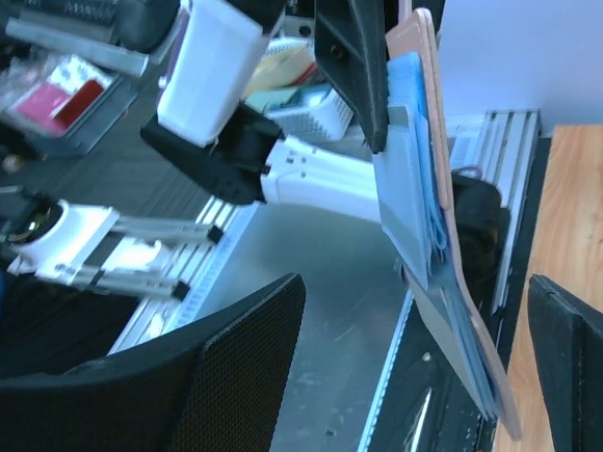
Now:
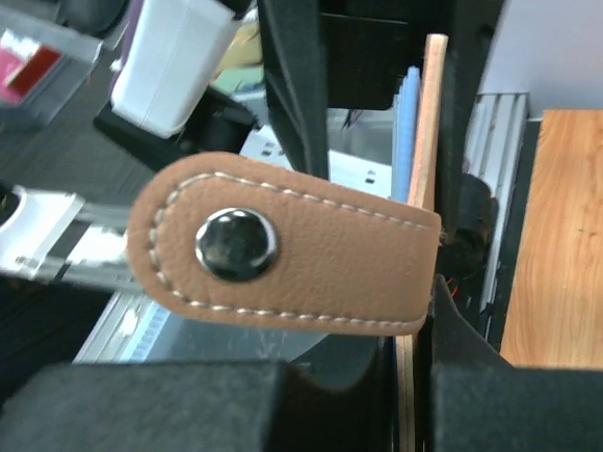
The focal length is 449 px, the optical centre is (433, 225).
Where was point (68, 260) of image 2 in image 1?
[102, 268]
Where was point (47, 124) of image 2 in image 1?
[86, 153]
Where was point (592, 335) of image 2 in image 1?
hidden
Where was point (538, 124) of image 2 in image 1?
[549, 139]
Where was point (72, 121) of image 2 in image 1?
[109, 150]
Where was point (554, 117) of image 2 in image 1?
[564, 132]
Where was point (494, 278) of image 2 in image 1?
[505, 284]
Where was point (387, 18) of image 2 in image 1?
moved
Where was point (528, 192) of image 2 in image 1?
[539, 202]
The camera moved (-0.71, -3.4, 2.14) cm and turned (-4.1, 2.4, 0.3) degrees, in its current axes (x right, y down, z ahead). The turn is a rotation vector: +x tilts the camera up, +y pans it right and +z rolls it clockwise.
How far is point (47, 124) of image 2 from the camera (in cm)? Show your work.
Same point in image 1: (86, 153)
Lens distortion: small
Without the rotation = (86, 153) rotated by (4.1, -2.4, -0.3) degrees = (49, 118)
Shift in y = 118 - 124 = -6 px, too small to triangulate
Depth by eye ≈ 272.9 cm
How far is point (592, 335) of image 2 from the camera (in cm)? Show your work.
Same point in image 1: hidden, so can't triangulate
Depth by eye ≈ 49.4 cm
